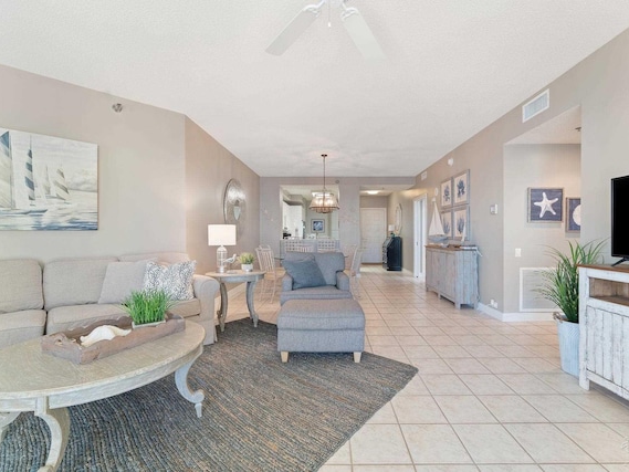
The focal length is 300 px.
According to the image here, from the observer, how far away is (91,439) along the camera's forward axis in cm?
179

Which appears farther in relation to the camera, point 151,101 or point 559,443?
point 151,101

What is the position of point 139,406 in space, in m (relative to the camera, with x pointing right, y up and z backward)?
(-1.17, -1.15, -2.10)

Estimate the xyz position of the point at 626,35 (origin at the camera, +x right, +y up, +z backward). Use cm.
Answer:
(235, 151, -215)

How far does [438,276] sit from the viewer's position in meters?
5.25

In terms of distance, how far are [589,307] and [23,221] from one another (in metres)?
4.94

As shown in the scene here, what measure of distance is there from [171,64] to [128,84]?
74cm

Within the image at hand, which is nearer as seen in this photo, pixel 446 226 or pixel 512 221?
pixel 512 221

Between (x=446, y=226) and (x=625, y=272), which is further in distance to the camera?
(x=446, y=226)

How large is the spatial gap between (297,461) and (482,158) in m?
4.43

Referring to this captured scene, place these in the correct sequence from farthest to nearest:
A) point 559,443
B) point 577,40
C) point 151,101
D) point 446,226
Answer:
point 446,226, point 151,101, point 577,40, point 559,443

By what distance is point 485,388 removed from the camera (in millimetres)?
2244

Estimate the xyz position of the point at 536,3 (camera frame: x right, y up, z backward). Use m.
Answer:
(1.49, 1.55, -1.94)

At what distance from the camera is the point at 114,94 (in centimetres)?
348

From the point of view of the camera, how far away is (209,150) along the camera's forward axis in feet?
15.6

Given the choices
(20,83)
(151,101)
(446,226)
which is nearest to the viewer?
(20,83)

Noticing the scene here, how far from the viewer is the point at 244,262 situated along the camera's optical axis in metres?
3.95

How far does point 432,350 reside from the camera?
2.97 metres

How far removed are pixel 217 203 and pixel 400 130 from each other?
3.11 meters

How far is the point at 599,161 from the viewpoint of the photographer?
238cm

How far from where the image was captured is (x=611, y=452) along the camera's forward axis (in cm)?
155

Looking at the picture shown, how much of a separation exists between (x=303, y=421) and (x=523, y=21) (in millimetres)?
3142

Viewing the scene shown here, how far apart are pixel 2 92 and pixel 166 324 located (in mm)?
2805
